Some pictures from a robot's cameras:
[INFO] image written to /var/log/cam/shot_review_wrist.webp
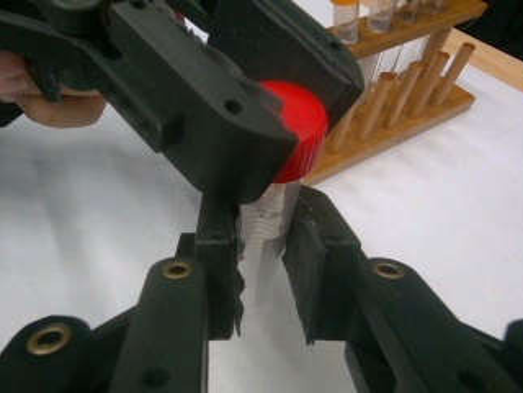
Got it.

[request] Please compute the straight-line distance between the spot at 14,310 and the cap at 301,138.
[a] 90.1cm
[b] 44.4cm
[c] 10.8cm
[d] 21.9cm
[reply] d
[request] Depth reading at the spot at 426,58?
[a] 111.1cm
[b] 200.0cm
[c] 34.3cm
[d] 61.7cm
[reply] c
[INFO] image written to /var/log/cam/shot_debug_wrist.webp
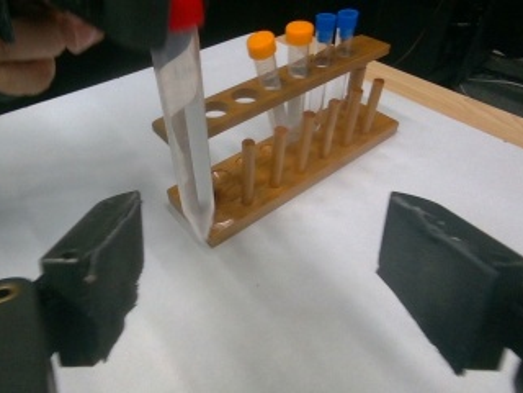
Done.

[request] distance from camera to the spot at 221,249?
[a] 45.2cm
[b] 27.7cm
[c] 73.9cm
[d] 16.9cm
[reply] b
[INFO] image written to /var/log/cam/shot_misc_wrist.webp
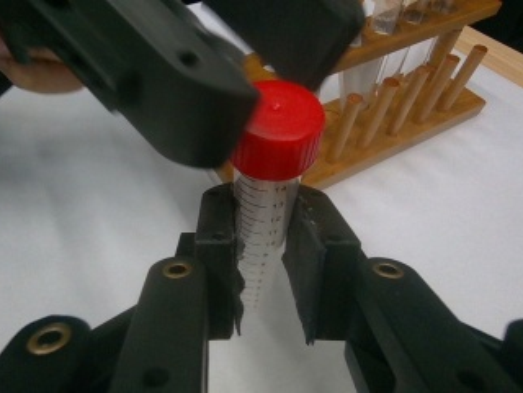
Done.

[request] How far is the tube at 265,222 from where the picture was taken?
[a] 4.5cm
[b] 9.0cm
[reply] b
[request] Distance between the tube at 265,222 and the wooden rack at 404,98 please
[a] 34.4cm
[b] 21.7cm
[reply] b
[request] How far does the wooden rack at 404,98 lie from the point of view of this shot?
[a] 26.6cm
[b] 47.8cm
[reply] a
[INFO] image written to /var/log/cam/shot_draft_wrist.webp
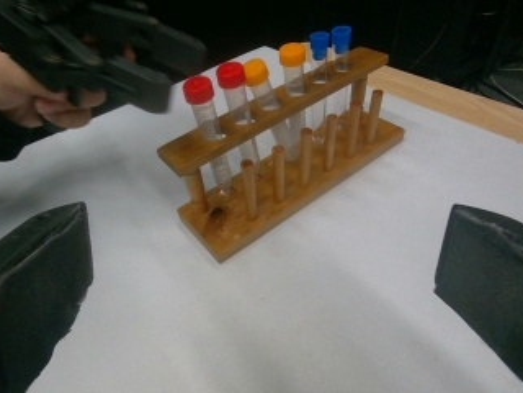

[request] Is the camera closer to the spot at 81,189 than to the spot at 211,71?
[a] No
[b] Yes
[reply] b
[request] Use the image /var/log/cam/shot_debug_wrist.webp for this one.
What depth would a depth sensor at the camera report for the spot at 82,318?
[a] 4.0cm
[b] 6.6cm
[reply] b
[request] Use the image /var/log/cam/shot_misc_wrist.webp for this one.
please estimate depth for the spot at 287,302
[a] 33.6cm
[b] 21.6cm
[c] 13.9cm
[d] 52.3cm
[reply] b
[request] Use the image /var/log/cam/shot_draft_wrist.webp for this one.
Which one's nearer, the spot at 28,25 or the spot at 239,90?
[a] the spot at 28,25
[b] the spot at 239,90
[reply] a
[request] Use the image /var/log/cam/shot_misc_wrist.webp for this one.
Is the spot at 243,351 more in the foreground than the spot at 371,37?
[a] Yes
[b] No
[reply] a
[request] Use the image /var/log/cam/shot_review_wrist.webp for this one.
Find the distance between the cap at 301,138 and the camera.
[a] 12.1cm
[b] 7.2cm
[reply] b
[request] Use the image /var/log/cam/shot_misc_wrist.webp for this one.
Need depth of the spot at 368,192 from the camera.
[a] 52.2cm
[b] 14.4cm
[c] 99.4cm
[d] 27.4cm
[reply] d
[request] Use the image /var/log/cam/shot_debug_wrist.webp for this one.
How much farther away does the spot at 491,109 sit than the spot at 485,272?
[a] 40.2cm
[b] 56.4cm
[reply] a
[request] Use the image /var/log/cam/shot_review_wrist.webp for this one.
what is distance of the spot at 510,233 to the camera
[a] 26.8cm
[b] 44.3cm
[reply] a
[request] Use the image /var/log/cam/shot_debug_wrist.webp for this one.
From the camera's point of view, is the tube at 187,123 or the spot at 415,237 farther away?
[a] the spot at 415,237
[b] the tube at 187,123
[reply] b
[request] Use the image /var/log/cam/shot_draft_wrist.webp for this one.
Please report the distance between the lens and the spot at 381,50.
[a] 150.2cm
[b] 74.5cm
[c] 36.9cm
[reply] a
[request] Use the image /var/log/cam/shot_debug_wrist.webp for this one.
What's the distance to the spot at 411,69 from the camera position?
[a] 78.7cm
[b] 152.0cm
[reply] b
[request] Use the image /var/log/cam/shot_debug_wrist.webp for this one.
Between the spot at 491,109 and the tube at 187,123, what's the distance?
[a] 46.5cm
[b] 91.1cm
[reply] a
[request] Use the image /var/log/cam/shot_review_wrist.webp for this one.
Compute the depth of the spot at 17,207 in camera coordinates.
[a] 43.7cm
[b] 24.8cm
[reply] b
